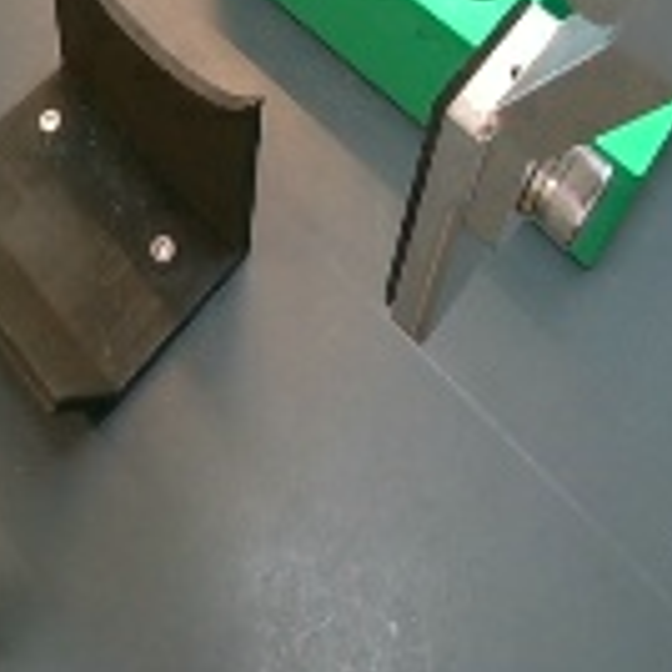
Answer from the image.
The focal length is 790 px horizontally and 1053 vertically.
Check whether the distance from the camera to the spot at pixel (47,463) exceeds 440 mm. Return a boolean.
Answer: false
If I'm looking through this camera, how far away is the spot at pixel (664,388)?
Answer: roughly 350 mm
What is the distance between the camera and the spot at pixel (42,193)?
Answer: roughly 329 mm
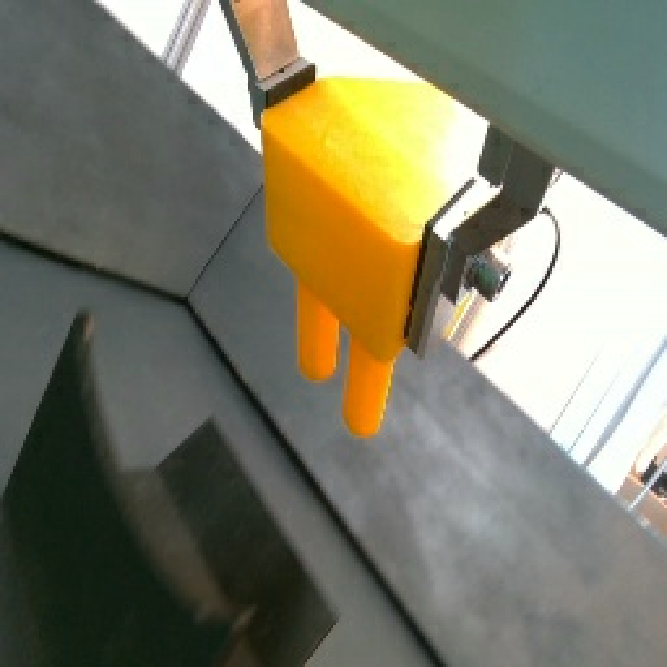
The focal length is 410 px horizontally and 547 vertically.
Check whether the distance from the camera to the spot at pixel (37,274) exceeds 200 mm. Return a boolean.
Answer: true
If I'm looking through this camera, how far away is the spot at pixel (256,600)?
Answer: roughly 207 mm
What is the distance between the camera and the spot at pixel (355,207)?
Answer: roughly 115 mm
